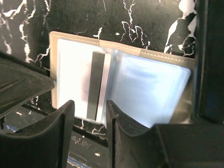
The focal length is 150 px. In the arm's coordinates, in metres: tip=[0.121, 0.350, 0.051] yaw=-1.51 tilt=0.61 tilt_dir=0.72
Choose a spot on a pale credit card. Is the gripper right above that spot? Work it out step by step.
Pale credit card: pixel (83, 78)
Where the gripper would land: (98, 92)
Gap right in the picture ~ -0.018 m
Gap up in the picture ~ 0.015 m
Picture right, in the arm's axes = (cos(yaw), sin(yaw)) = (cos(-1.51), sin(-1.51)) = (0.061, -0.998)
Picture up, in the arm's axes = (-sin(yaw), cos(yaw)) = (0.998, 0.061)
Move = gap right * picture right + gap up * picture up = -0.018 * (0.061, -0.998) + 0.015 * (0.998, 0.061) = (0.014, 0.019) m
Target = tip + move = (0.121, 0.350) + (0.014, 0.019) = (0.135, 0.369) m
Length of the move = sqrt(0.014**2 + 0.019**2) = 0.024 m
Lined up (within 0.02 m)? 0.024 >= 0.02, so no
